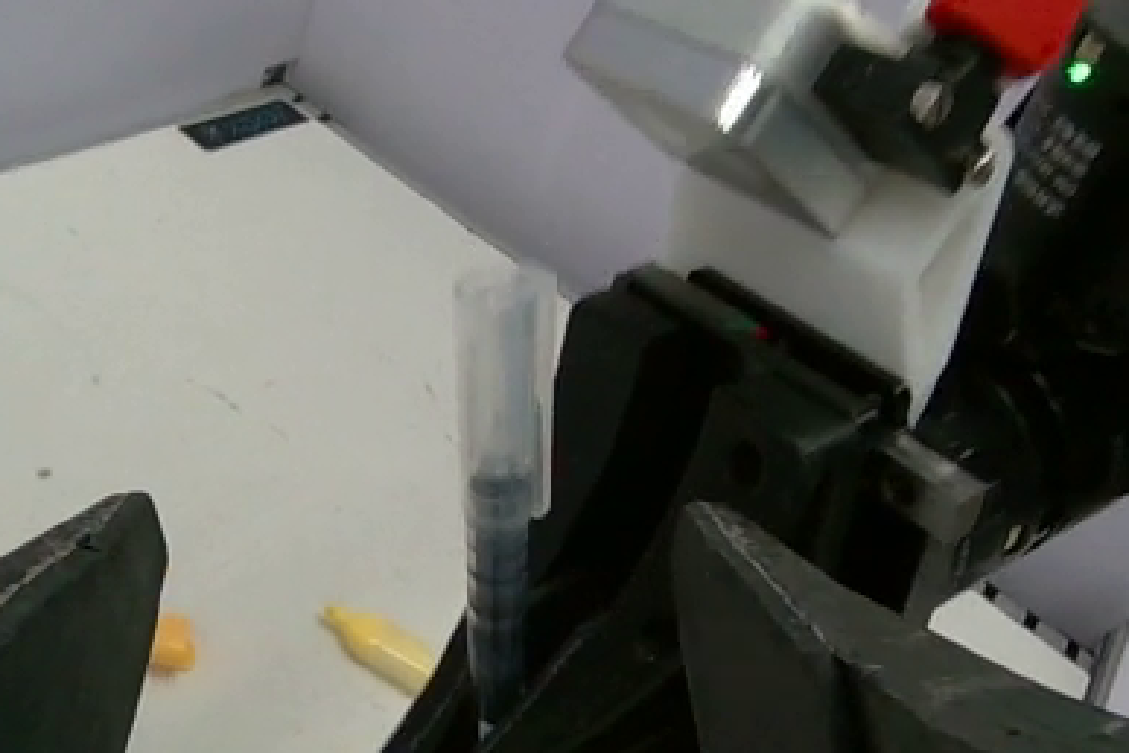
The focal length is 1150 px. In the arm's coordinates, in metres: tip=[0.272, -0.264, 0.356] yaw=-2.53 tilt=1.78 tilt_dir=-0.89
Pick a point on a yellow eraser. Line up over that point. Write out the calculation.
Yellow eraser: pixel (179, 655)
Where the gripper would land: below the image
Error right in the image ~ -0.025 m
Error up in the image ~ 0.214 m
Image right, in the arm's axes = (cos(yaw), sin(yaw)) = (cos(-2.53), sin(-2.53)) = (-0.819, -0.574)
Image up, in the arm's axes = (-sin(yaw), cos(yaw)) = (0.574, -0.819)
Move = error right * image right + error up * image up = -0.025 * (-0.819, -0.574) + 0.214 * (0.574, -0.819) = (0.143, -0.161) m
New position = tip + move = (0.272, -0.264) + (0.143, -0.161) = (0.415, -0.425) m
Distance to move = sqrt(0.143**2 + (-0.161)**2) = 0.215 m
Lined up to begin with (within 0.02 m)? 0.215 >= 0.02, so no
